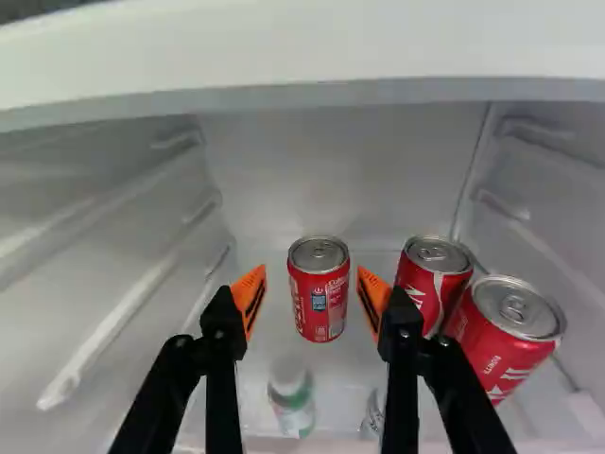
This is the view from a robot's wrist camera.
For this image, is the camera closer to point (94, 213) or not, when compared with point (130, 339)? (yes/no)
yes

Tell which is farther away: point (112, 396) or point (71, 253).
point (112, 396)

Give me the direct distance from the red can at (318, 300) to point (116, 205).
approximately 0.184 m

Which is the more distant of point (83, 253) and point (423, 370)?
point (83, 253)

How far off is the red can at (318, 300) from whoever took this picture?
approximately 0.198 m

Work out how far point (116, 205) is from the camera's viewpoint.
approximately 0.181 m

